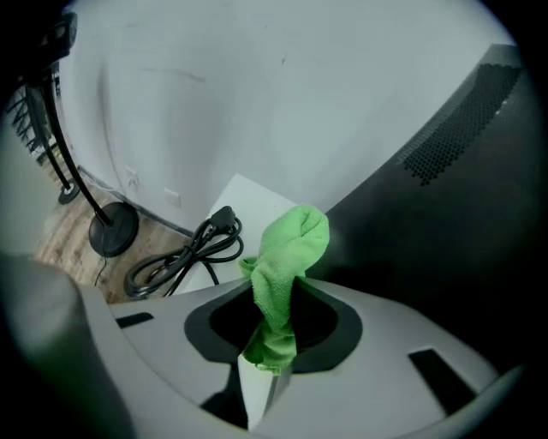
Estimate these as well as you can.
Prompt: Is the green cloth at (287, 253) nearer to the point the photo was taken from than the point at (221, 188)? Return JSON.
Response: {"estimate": true}

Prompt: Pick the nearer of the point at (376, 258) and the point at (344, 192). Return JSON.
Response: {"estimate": "point at (376, 258)"}

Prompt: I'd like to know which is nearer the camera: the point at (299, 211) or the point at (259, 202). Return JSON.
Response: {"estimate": "point at (299, 211)"}

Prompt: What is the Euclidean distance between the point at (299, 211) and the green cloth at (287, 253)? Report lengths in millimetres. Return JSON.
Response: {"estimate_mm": 36}

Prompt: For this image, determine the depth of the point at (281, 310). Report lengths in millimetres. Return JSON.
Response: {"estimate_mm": 93}

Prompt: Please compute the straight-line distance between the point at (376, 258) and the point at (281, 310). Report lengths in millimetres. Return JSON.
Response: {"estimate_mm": 95}

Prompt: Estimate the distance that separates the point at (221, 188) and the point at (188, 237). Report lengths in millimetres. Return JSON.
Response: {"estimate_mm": 622}

